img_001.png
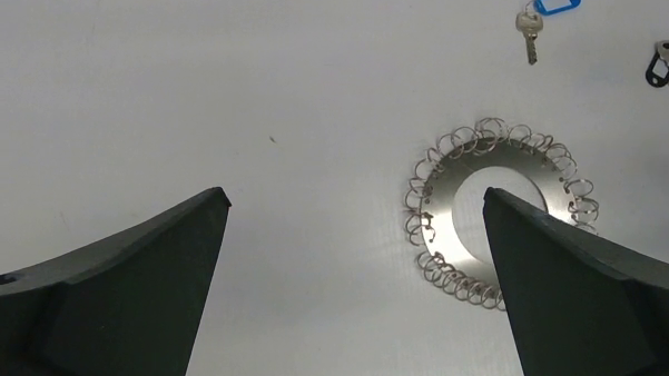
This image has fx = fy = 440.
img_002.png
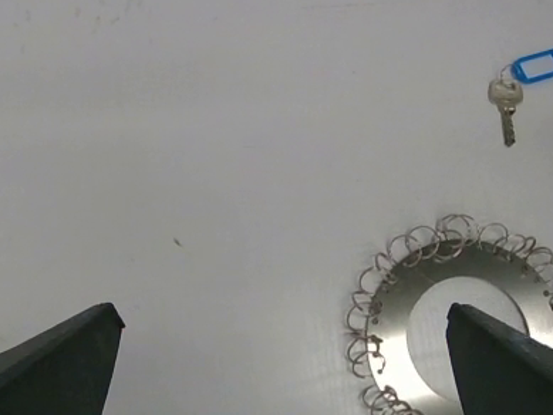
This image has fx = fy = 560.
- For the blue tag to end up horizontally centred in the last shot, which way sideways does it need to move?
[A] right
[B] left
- [B]
